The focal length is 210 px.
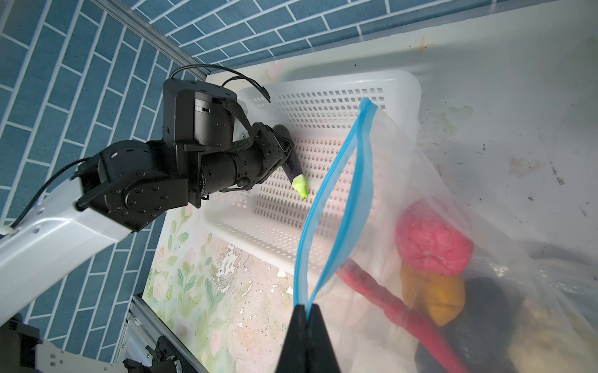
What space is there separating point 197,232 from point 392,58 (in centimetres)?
58.6

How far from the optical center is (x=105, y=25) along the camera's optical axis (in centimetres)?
53.4

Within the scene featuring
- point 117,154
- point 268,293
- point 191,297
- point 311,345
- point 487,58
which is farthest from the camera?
point 191,297

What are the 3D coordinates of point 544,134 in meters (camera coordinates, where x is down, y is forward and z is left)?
(-0.071, 0.261, -0.298)

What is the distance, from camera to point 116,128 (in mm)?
579

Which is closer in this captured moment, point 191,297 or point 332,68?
point 332,68

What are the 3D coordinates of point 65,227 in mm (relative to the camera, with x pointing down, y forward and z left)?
(25, 172, 195)

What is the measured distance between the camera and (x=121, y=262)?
63.5 centimetres

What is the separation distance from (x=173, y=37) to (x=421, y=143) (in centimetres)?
72.2

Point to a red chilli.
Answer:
[388,300]

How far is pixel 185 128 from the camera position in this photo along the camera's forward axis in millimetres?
209

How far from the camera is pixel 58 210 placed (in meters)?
0.172

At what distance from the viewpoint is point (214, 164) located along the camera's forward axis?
24.3 cm

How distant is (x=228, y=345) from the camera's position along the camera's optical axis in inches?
17.53

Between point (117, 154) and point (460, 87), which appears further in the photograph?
point (460, 87)

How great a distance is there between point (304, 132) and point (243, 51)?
33.9 centimetres

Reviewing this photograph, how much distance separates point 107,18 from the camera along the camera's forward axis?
53.6cm

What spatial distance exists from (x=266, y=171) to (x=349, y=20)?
0.346 meters

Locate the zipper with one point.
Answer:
(365,154)
